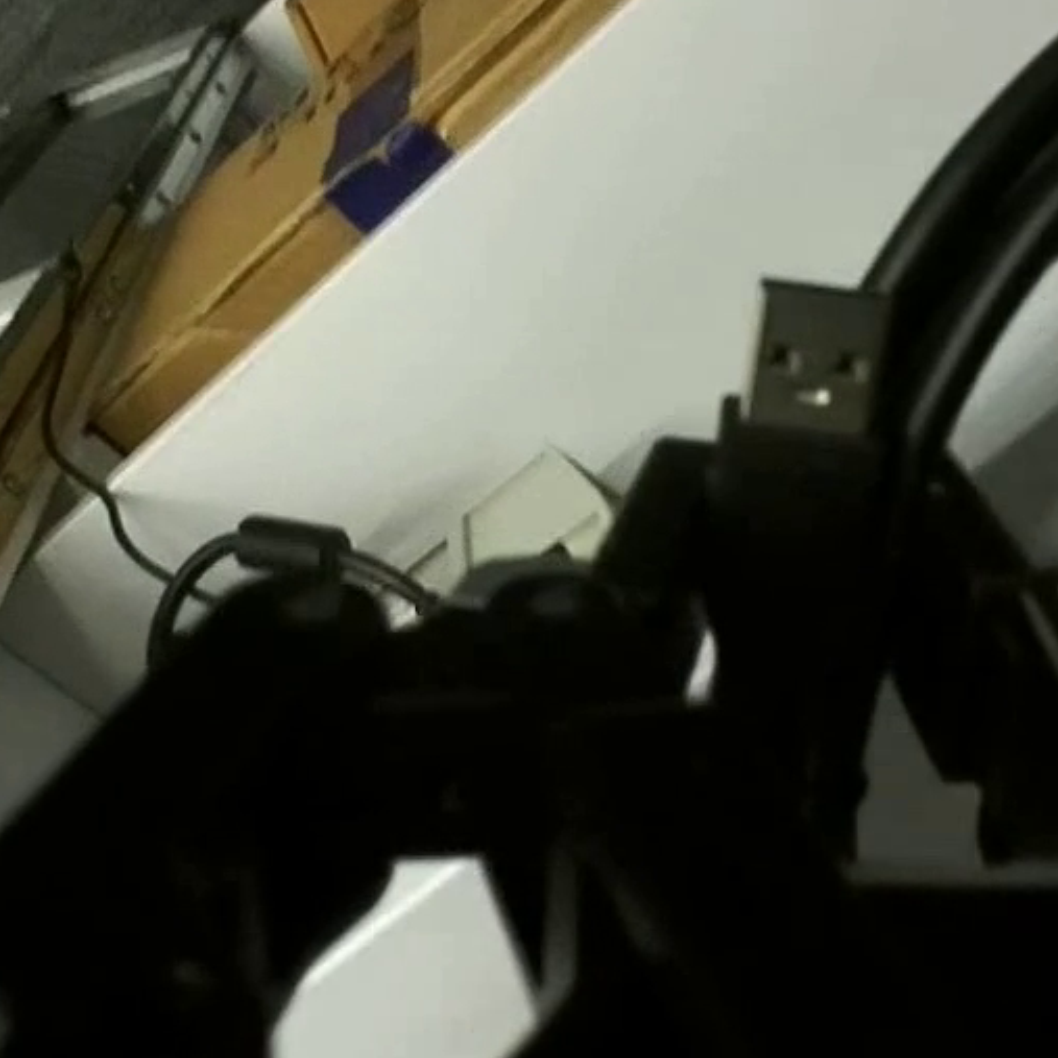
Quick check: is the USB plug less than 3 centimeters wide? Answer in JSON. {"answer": true}
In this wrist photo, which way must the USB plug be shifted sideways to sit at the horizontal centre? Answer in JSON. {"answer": "left"}
